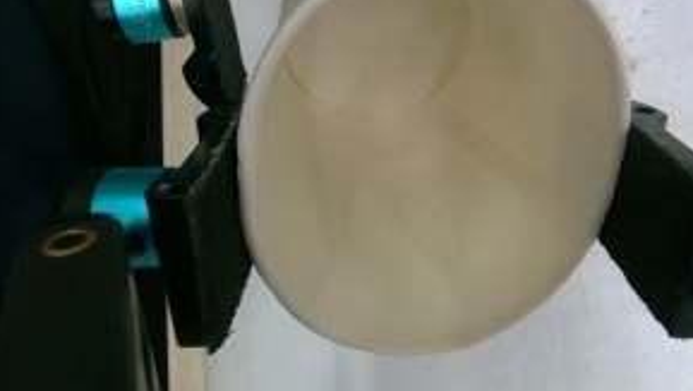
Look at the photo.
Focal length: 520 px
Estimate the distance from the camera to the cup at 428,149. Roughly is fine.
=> 13cm
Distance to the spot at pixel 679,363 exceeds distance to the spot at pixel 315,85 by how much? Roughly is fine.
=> 5cm
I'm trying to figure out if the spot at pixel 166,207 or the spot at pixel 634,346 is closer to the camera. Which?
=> the spot at pixel 166,207
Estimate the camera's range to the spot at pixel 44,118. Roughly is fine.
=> 29cm
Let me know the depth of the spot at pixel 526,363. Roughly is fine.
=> 19cm
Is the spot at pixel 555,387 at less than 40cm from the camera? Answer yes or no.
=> yes
